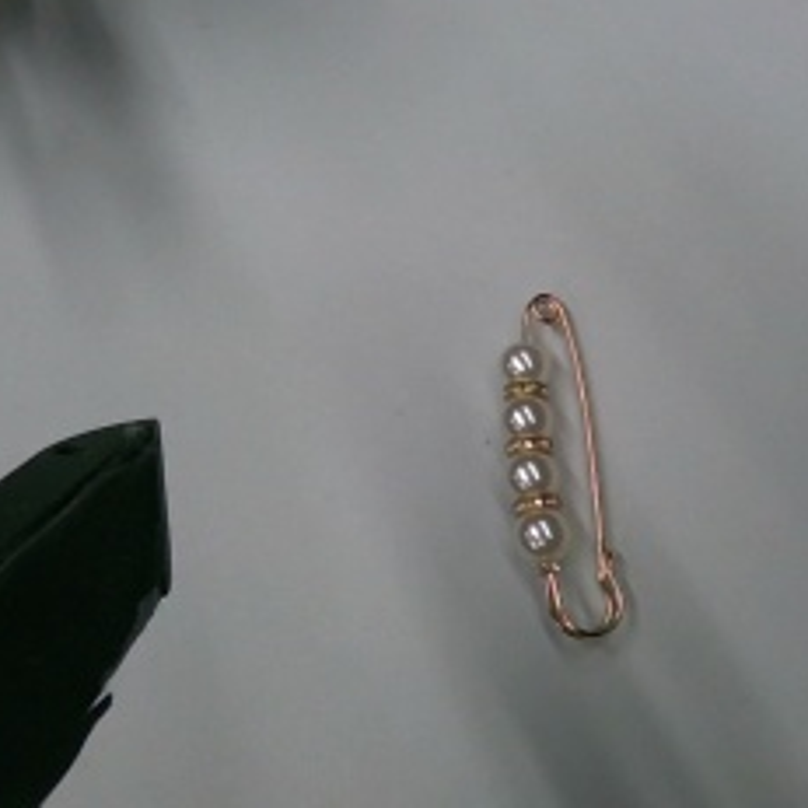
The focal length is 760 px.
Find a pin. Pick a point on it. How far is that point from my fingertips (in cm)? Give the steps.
Where the fingertips would meet: at (510, 432), depth ≈ 11.2 cm
Pin: at (547, 313), depth ≈ 17.9 cm
Ahead = object depth - fingertip depth = 17.9 - 11.2 = 6.7 cm
Right of the fingertips ≈ 1.4 cm
Down from the fingertips ≈ -2.4 cm
Total distance = √(ahead² + right² + down²) = √(6.7² + 1.4² + (-2.4)²) = 7.3 cm
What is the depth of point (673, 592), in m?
0.150
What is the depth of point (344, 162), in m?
0.213
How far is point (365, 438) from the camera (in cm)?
17.8
